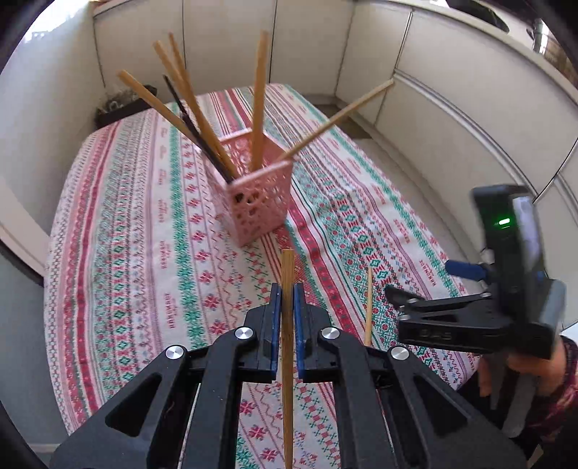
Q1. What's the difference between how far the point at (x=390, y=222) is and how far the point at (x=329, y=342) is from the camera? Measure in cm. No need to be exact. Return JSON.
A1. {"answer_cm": 21}

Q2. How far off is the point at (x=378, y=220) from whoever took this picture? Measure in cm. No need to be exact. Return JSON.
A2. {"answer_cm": 29}

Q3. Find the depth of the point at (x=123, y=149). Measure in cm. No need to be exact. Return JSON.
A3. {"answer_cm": 33}

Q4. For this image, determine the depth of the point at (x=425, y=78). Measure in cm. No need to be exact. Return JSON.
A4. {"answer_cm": 54}

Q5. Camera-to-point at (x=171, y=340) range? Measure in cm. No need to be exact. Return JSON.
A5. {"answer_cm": 18}

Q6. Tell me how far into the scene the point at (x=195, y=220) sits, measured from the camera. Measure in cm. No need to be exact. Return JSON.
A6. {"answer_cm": 26}

